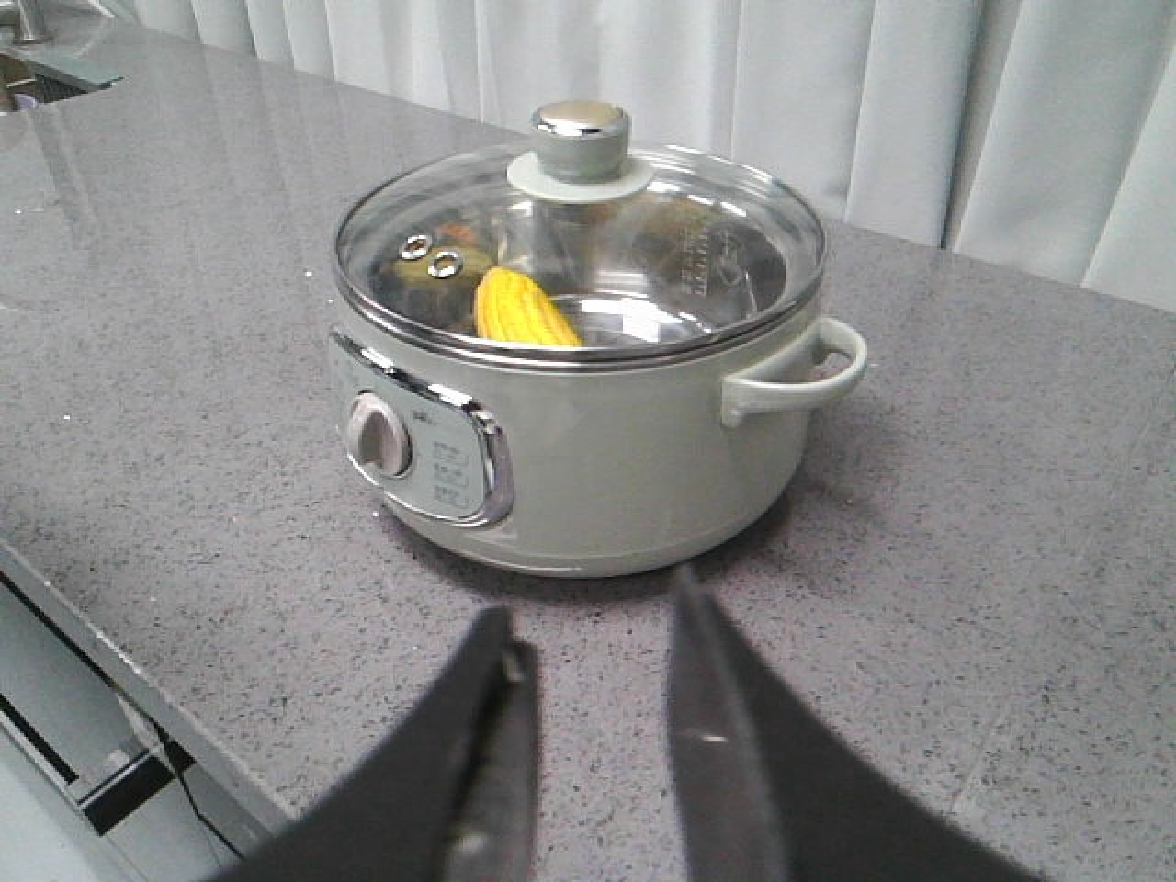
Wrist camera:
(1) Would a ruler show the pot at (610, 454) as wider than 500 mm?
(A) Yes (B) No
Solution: B
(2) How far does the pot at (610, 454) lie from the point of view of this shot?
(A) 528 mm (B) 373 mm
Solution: B
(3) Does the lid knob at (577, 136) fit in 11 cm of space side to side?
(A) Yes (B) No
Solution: A
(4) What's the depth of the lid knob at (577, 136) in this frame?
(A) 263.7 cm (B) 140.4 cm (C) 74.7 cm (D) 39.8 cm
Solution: D
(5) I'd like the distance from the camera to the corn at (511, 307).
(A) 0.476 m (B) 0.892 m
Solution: A
